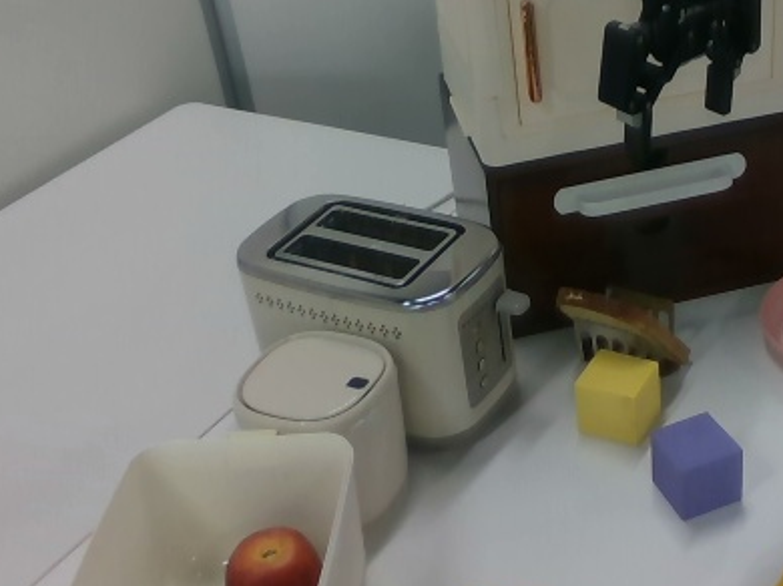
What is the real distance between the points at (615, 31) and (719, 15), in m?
0.094
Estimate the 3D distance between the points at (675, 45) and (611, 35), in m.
0.050
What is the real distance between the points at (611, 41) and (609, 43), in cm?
0.3
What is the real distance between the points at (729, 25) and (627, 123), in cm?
12.4
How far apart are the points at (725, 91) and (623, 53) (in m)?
0.131
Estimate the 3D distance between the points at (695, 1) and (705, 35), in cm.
5.7
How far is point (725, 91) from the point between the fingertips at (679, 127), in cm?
4.7
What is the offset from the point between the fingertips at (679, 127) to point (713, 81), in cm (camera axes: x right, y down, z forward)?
2.8, -3.7, 1.3
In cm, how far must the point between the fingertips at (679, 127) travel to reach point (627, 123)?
6.1
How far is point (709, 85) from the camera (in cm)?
95.4
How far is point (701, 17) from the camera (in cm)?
87.9
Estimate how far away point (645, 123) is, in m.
0.888
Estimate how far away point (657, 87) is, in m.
0.876
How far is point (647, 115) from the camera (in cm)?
88.3
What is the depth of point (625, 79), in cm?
85.1
